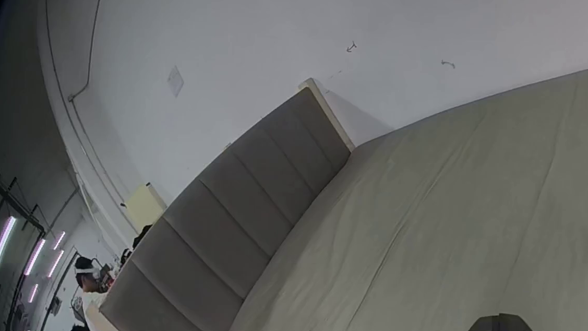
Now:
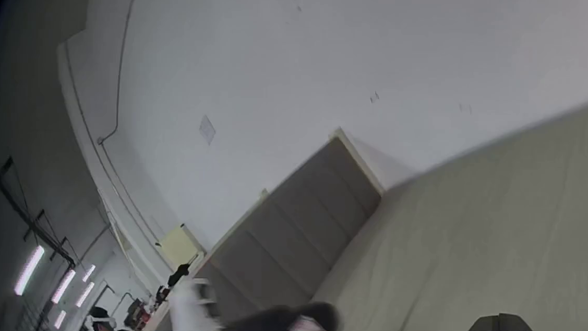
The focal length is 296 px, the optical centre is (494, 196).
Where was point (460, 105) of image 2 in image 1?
[444, 60]
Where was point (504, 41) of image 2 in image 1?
out of view
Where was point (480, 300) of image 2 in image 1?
[458, 269]
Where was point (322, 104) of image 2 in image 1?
[297, 52]
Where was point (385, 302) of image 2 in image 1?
[349, 265]
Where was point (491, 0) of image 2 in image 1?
out of view
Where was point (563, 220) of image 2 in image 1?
[554, 182]
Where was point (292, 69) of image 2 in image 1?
[269, 14]
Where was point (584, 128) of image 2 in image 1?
[575, 94]
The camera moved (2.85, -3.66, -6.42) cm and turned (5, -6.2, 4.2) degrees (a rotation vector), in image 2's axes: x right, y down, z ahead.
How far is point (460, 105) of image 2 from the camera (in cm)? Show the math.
In image 1: (444, 60)
Lens distortion: too large to triangulate
Depth by eye ≈ 111.9 cm
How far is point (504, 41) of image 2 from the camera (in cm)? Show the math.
In image 1: out of view, so can't triangulate
Depth by eye ≈ 95.5 cm
